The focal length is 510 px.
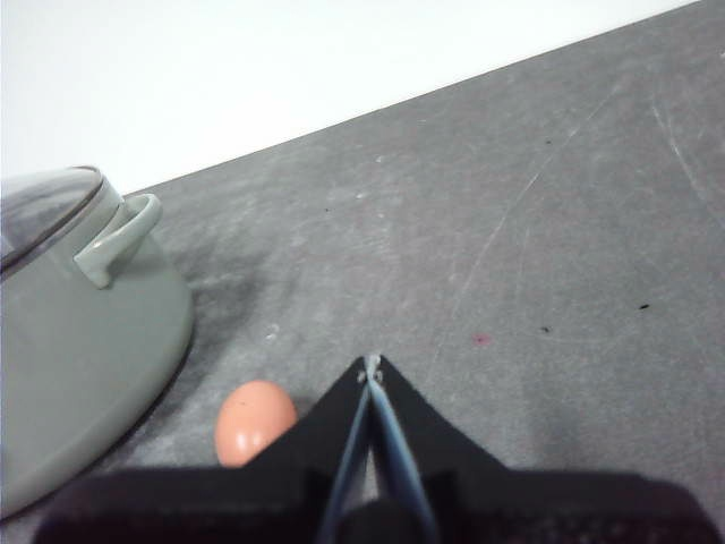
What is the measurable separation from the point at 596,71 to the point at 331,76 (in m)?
0.347

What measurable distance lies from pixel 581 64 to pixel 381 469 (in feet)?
2.032

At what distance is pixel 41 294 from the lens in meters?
0.276

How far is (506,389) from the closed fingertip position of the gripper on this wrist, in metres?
0.153

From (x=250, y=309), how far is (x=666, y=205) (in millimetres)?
312

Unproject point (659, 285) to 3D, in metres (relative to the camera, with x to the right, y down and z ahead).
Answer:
(0.160, 0.008, 0.284)

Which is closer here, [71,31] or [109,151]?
[71,31]

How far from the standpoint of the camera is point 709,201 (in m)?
0.327

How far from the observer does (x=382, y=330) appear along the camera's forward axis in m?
0.338

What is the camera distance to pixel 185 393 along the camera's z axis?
1.170 feet

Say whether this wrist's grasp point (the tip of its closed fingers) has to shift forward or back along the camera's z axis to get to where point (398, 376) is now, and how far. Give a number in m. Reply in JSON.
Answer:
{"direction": "back", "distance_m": 0.021}

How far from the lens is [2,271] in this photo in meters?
0.264

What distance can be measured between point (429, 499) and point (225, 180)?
701 mm

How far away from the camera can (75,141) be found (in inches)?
31.37

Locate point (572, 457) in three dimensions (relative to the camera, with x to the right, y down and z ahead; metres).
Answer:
(0.087, 0.081, 0.223)

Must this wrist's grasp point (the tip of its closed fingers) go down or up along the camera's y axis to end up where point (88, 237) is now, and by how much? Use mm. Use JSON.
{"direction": "up", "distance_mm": 45}

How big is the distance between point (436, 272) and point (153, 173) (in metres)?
0.621

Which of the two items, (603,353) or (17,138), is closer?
(603,353)

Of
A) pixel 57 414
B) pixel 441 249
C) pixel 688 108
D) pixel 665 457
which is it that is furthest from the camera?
pixel 688 108

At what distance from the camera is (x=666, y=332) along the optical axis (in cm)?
25.8

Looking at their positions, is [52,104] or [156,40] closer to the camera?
[156,40]

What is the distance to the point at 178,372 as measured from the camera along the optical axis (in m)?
0.382

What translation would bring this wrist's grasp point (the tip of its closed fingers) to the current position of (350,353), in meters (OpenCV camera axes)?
(-0.014, 0.028, 0.198)

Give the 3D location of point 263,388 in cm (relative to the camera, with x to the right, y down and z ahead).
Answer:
(-5.9, 6.4, 27.8)

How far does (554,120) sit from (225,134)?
1.606 ft

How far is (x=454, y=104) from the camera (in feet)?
2.120

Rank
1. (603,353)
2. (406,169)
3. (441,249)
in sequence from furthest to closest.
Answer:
(406,169) > (441,249) > (603,353)
